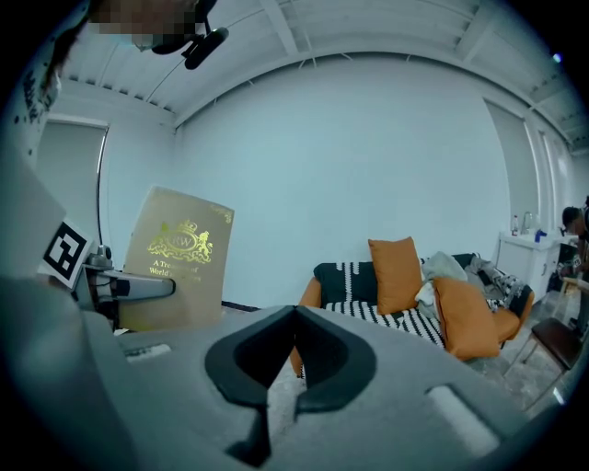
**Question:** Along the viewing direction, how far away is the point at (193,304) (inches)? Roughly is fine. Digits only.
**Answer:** 7

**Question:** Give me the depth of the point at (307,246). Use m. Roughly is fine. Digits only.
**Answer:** 1.17

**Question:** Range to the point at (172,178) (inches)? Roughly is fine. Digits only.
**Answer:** 64

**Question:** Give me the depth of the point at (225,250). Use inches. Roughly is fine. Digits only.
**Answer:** 9

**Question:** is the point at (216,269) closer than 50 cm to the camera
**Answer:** Yes

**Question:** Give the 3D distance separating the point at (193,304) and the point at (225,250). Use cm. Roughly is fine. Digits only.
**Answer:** 10

